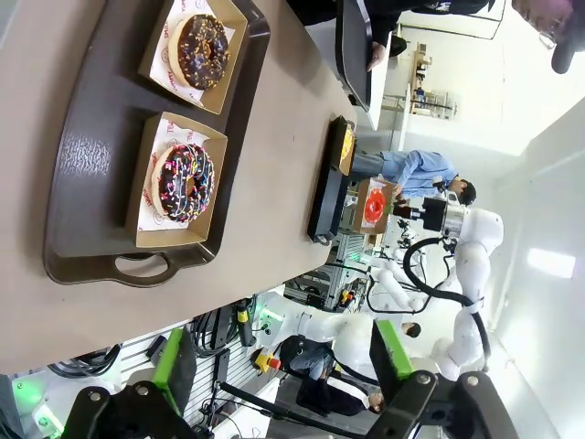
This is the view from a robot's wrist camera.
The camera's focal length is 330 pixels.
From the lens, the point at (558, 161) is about 2.56 meters away.
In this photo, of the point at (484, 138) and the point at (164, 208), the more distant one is the point at (484, 138).
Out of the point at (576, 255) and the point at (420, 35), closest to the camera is the point at (576, 255).
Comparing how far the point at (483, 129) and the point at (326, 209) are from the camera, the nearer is the point at (326, 209).
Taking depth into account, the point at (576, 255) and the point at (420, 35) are 3.74 meters apart.
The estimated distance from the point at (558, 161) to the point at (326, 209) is 3.09 meters.
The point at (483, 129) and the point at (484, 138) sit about 0.12 meters from each other.
